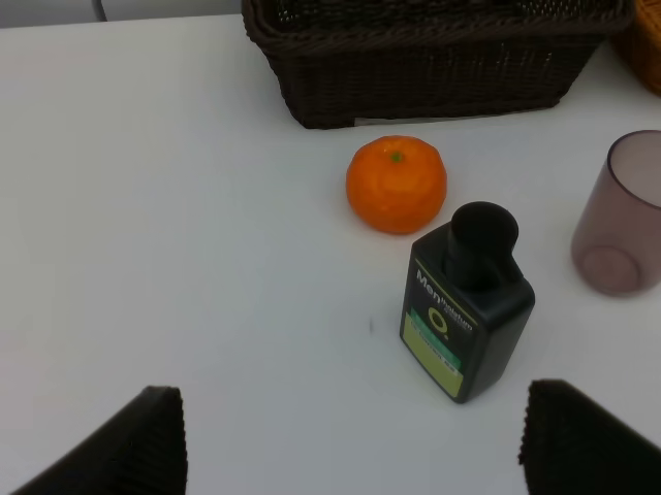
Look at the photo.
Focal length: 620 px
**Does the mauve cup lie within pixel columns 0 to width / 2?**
no

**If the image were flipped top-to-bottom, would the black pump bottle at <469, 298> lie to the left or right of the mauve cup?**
left

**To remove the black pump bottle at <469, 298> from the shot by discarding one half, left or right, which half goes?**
right

